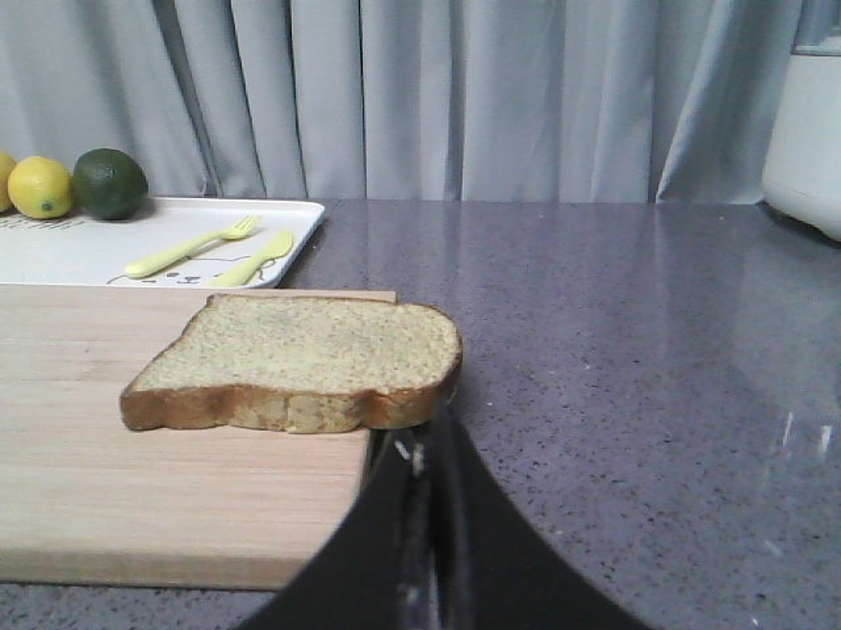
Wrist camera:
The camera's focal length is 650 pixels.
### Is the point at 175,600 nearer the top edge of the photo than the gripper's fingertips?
No

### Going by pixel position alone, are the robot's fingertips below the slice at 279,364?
Yes

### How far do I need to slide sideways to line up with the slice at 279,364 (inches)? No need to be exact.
3 inches to the left

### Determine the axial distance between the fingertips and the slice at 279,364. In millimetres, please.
About 171 millimetres

